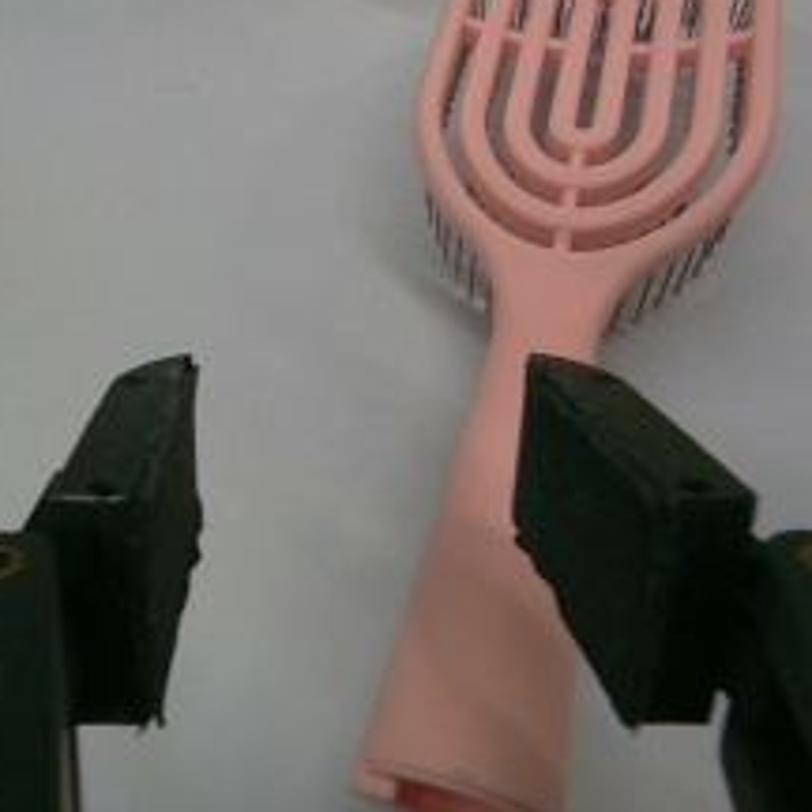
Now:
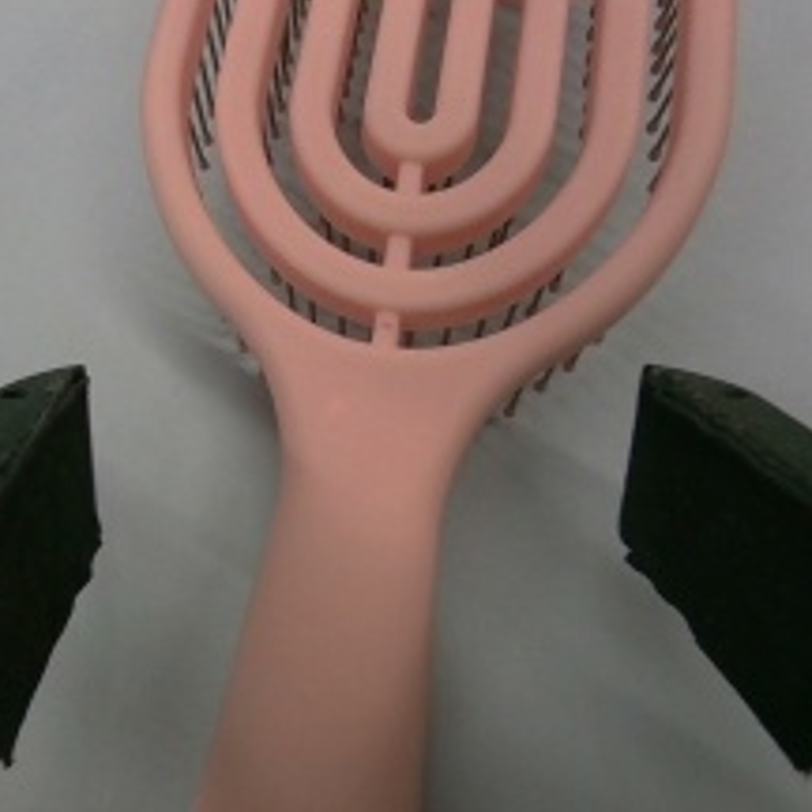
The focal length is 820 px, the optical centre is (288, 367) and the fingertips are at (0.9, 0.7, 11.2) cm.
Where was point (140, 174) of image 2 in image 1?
[409, 159]
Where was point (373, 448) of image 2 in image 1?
[554, 301]
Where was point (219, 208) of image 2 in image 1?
[462, 174]
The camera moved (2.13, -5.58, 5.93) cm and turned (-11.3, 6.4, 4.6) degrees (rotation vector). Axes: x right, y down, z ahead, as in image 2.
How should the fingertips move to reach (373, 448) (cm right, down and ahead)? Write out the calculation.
In image 1: (554, 301)
Lens distortion: small
With the camera's turn undone = (554, 301) rotated by (11.3, -6.4, -4.6) degrees = (451, 120)
Parallax in y = 120 - 448 = -328 px
Pixels from centre = 120 - 367 = -247 px
Depth = (focal length · move down - pixels from centre · move ahead) / parallax = (820 · (-5.58) - (-247) · 5.93) / (-328) = (-4575.6 - (-1464.71)) / (-328) = -3110.89 / (-328) = 9.5 cm
Right of the camera = (x - centre x) · depth / focal length = (373 - 288) · 9.5 / 820 = 1.0 cm
Down from the camera = (y - centre y) · depth / focal length = (448 - 367) · 9.5 / 820 = 0.9 cm
Offset = (right, down, depth) - fingertips = (1.0, 0.9, 9.5) - (0.9, 0.7, 11.2) = (0.1, 0.2, -1.7) cm
Would closing now pinch that exact spot? yes
